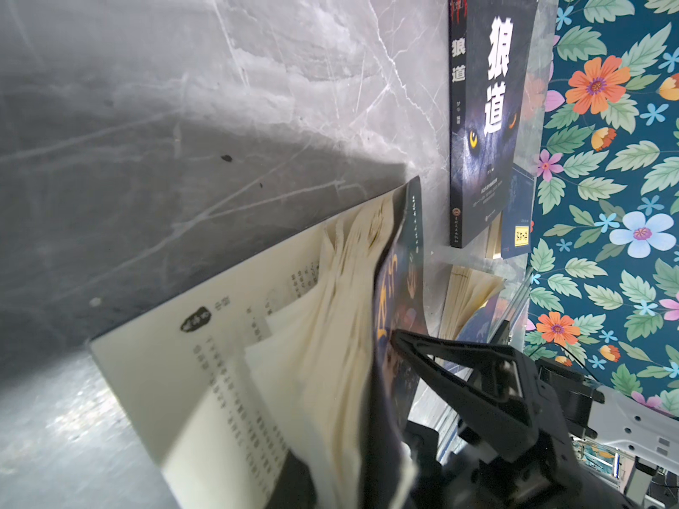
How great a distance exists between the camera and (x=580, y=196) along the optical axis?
1.948ft

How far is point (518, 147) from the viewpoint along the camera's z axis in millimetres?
437

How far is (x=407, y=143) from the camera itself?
8.70 inches

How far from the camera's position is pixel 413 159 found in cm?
23.1

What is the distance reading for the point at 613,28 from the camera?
19.21 inches

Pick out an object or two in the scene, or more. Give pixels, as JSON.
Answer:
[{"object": "cover", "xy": [395, 283]}]

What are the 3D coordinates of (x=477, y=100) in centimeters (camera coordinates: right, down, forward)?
(13.0, -13.4, 26.7)

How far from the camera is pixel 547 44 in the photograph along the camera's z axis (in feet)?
1.517

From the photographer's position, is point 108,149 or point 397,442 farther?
point 108,149

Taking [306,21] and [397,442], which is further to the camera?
[306,21]

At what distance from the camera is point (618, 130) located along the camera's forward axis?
1.720ft

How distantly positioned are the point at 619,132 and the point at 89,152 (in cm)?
76.1

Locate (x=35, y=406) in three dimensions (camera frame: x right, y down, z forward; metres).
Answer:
(-0.097, 0.046, 0.091)

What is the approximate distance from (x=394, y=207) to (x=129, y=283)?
16.6 cm

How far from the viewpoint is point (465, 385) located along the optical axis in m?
0.152

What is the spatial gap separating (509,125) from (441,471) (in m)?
0.340

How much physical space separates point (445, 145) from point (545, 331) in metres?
0.684

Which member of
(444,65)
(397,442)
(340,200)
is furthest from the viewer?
(444,65)
